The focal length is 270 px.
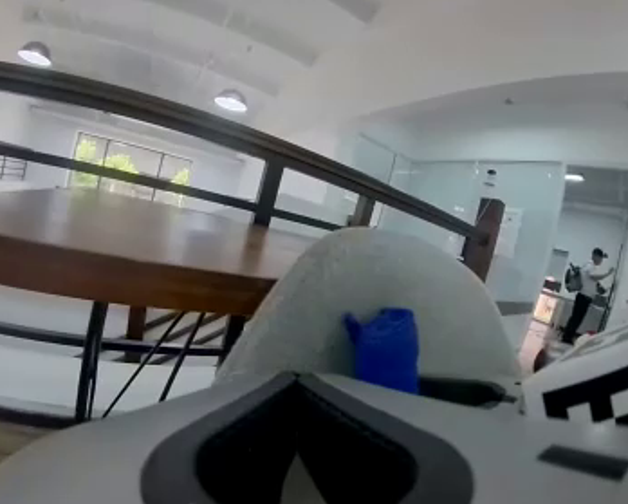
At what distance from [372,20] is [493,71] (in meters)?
2.238

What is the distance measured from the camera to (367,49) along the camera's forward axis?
3063mm

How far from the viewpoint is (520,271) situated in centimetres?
309.2

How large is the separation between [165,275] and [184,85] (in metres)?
7.003

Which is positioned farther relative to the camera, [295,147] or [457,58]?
[457,58]

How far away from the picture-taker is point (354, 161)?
401.0cm

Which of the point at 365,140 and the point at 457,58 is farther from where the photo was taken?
the point at 365,140

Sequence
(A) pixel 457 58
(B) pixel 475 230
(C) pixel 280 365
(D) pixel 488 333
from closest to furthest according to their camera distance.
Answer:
(C) pixel 280 365 → (D) pixel 488 333 → (B) pixel 475 230 → (A) pixel 457 58

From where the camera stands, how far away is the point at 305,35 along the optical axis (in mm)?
3599

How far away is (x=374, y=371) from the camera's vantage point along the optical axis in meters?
0.181

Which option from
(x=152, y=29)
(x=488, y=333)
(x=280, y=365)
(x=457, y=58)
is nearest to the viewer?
(x=280, y=365)

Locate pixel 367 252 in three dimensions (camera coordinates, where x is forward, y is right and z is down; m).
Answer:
(0.195, 0.038, 0.000)

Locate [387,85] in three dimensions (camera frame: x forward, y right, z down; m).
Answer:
(2.704, 0.830, -1.819)

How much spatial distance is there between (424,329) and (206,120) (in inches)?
30.10

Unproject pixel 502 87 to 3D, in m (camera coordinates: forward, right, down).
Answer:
(1.699, 1.468, -1.237)

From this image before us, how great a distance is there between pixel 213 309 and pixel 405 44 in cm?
346.6

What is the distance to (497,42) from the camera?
1.661m

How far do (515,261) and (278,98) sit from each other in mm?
5095

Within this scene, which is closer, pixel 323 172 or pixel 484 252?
pixel 323 172

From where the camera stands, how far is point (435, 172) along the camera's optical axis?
14.215 ft

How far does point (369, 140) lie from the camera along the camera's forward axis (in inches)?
166.42

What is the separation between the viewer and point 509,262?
3.217 meters

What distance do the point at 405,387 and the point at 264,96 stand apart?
632.7 centimetres
